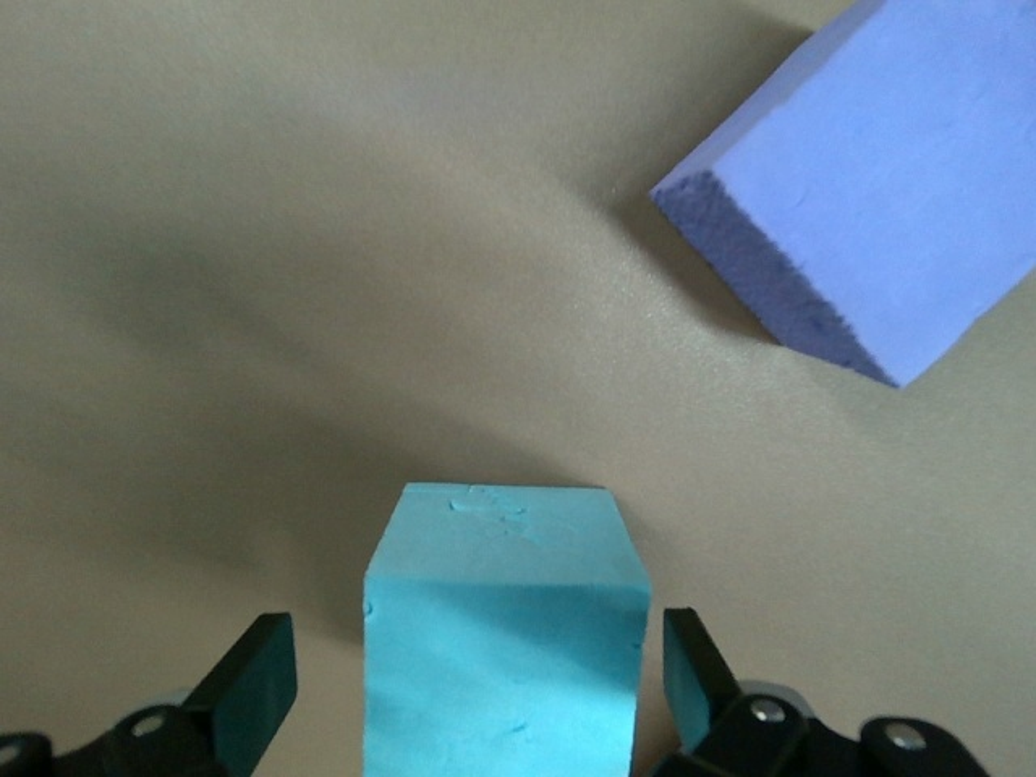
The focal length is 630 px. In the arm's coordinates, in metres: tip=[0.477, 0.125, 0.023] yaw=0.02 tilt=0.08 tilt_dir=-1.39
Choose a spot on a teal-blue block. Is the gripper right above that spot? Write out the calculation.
Teal-blue block: pixel (509, 591)
Going straight down, the gripper lands at: (480, 619)
Gap right in the picture ≈ 0.008 m
Gap up in the picture ≈ 0.024 m
Picture right, in the arm's axes = (cos(yaw), sin(yaw)) = (cos(0.02), sin(0.02)) = (1.000, 0.020)
Picture up, in the arm's axes = (-sin(yaw), cos(yaw)) = (-0.020, 1.000)
Move = gap right · picture right + gap up · picture up = 0.008 · (1.000, 0.020) + 0.024 · (-0.020, 1.000) = (0.008, 0.024) m
Goal = tip + move = (0.477, 0.125) + (0.008, 0.024) = (0.485, 0.149) m
Length of the move = √(0.008² + 0.024²) = 0.025 m
Lined up (within 0.02 m)? 0.025 ≥ 0.02, so no
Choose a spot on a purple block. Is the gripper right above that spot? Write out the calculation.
Purple block: pixel (861, 201)
Going straight down, the gripper lands at: (480, 619)
Gap right in the picture ≈ 0.077 m
Gap up in the picture ≈ 0.102 m
Picture right, in the arm's axes = (cos(yaw), sin(yaw)) = (cos(0.02), sin(0.02)) = (1.000, 0.020)
Picture up, in the arm's axes = (-sin(yaw), cos(yaw)) = (-0.020, 1.000)
Move = gap right · picture right + gap up · picture up = 0.077 · (1.000, 0.020) + 0.102 · (-0.020, 1.000) = (0.075, 0.104) m
Goal = tip + move = (0.477, 0.125) + (0.075, 0.104) = (0.552, 0.229) m
Length of the move = √(0.075² + 0.104²) = 0.128 m
Lined up (within 0.02 m)? 0.128 ≥ 0.02, so no
